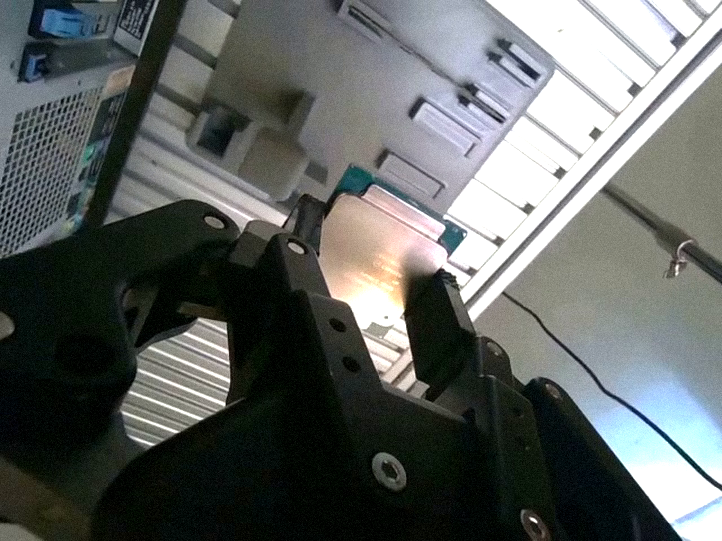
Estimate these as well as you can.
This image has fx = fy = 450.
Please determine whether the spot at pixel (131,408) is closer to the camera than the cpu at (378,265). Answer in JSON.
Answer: {"answer": false}
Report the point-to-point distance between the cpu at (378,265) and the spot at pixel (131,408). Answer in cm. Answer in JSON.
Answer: {"answer_cm": 50.7}
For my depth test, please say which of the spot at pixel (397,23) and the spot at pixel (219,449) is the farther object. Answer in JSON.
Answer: {"answer": "spot at pixel (397,23)"}
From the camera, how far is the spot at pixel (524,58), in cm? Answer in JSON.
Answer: {"answer_cm": 30.8}
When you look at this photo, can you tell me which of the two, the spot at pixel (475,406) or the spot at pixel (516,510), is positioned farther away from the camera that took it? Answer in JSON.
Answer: {"answer": "spot at pixel (475,406)"}
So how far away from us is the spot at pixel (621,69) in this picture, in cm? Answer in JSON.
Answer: {"answer_cm": 33.9}
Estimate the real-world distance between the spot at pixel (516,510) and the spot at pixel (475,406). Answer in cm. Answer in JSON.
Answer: {"answer_cm": 2.8}
